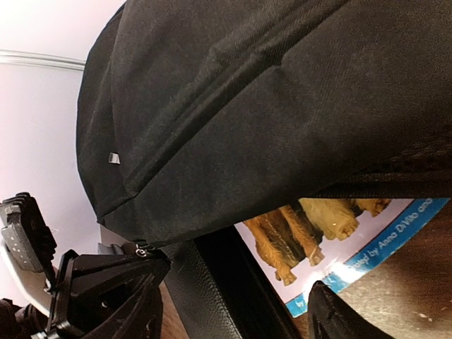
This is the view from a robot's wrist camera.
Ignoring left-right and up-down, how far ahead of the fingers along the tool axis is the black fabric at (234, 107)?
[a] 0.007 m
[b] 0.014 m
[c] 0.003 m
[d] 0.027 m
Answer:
d
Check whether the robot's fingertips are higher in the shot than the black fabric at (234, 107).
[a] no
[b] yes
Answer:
a
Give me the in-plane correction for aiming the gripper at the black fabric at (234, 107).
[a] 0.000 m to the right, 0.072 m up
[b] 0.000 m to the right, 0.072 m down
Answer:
a
